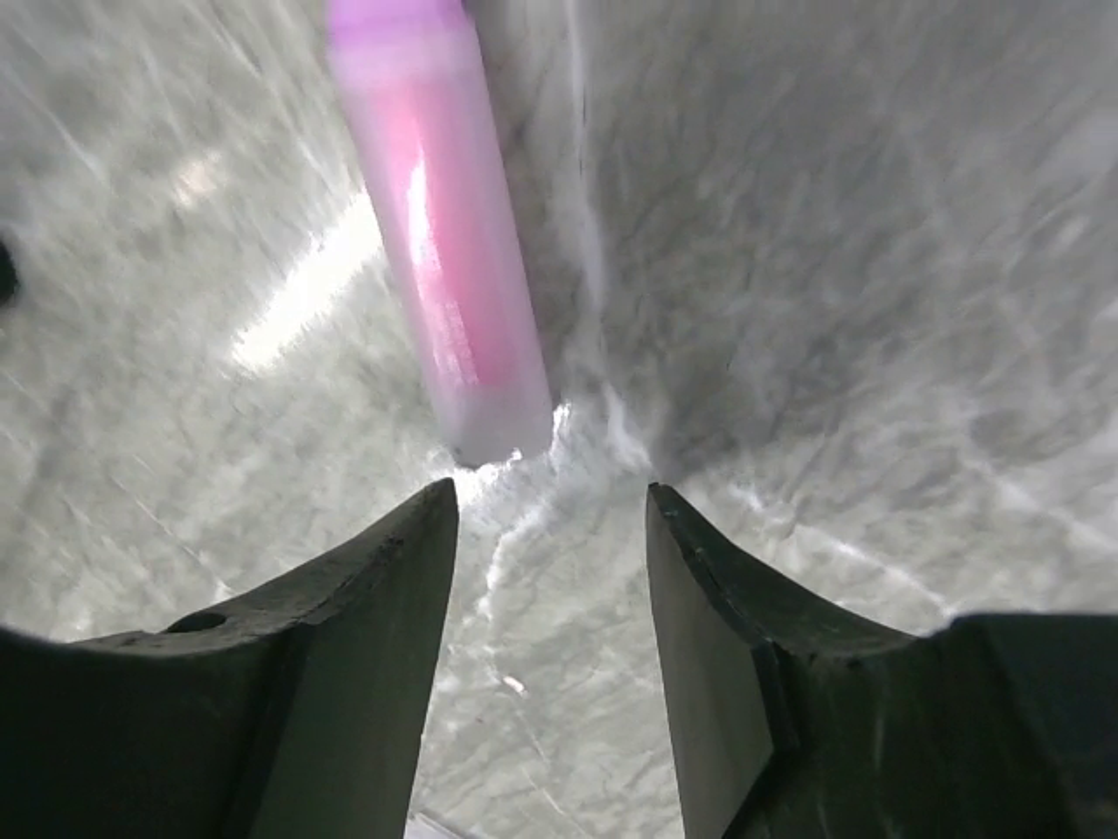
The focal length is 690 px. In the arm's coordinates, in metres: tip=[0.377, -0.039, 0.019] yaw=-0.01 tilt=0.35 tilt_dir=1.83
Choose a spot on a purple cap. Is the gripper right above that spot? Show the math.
Purple cap: at (362, 25)
Where the gripper would land: (552, 478)
Offset right in the image ~ -0.025 m
Offset up in the image ~ 0.091 m
Image right, in the arm's axes = (cos(yaw), sin(yaw)) = (cos(-0.01), sin(-0.01)) = (1.000, -0.010)
Image up, in the arm's axes = (-sin(yaw), cos(yaw)) = (0.010, 1.000)
Move = offset right * image right + offset up * image up = -0.025 * (1.000, -0.010) + 0.091 * (0.010, 1.000) = (-0.024, 0.091) m
Target = tip + move = (0.377, -0.039) + (-0.024, 0.091) = (0.353, 0.052) m
Distance to move = sqrt((-0.024)**2 + 0.091**2) = 0.094 m
Lined up (within 0.02 m)? 0.094 >= 0.02, so no
